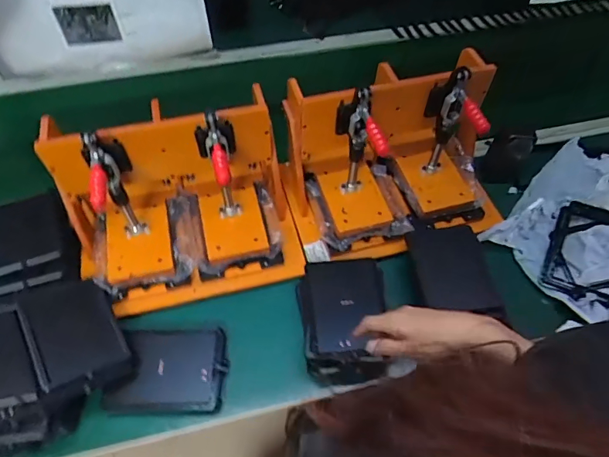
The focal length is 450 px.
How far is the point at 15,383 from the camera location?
1.970ft

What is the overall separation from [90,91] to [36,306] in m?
0.68

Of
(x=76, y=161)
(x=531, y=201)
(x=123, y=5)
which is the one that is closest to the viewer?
(x=123, y=5)

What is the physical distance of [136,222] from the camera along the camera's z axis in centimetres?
73.8

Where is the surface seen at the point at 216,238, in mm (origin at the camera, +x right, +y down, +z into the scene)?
(-149, 16, 758)

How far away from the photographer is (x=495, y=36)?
116.1 centimetres

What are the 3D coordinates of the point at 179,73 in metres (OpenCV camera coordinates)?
(-0.312, -0.388, 1.115)

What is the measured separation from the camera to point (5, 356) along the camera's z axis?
2.032 ft

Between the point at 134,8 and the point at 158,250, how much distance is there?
365mm

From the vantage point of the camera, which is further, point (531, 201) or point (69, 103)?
point (69, 103)

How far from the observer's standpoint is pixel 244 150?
70.7 centimetres

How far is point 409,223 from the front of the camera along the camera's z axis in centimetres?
77.8

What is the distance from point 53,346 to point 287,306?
1.180 feet

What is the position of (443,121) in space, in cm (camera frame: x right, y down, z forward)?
(22.4, -17.3, 71.9)

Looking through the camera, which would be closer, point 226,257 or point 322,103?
point 322,103

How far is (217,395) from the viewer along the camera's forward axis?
671 mm

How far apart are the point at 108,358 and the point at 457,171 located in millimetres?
659

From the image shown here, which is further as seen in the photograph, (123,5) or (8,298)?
(8,298)

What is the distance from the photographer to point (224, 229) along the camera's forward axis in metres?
0.77

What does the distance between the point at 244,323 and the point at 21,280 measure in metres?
0.36

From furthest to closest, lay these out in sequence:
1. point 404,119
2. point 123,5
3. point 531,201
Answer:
point 531,201, point 404,119, point 123,5

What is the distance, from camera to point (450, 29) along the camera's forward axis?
3.812 feet

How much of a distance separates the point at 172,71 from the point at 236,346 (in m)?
0.72
